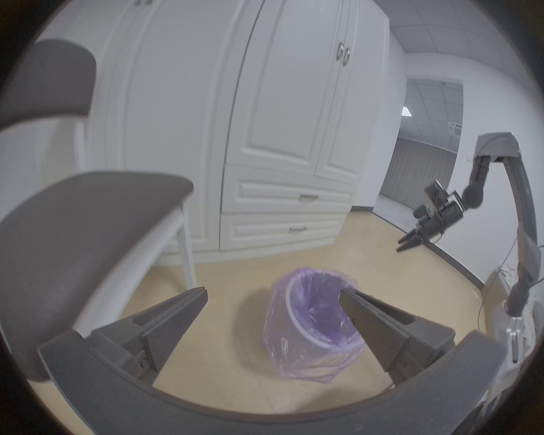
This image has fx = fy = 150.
Could you figure out which of the surface at (379,182) and the surface at (309,154) is farther away? The farther one is the surface at (379,182).
I wonder if the surface at (384,151) is further away from the camera than the surface at (191,296). Answer yes or no. yes
The surface at (174,113) — depth? Maybe 32.2 centimetres.
Which of these two is further from the camera: the surface at (190,126), the surface at (165,277)? Probably the surface at (165,277).
